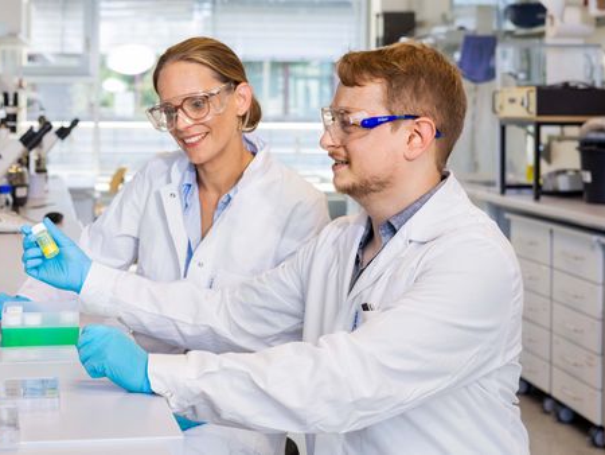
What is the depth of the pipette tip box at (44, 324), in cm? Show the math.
Edge pixels: (0, 325), (80, 325)
Real size ≈ 13.1 cm
Size in the image = 80 − 0 = 80 px
Focal length ≈ 1110 px
Distance = focal length × real size / size in the image = 1110 × 13.1 / 80 = 181.8 cm
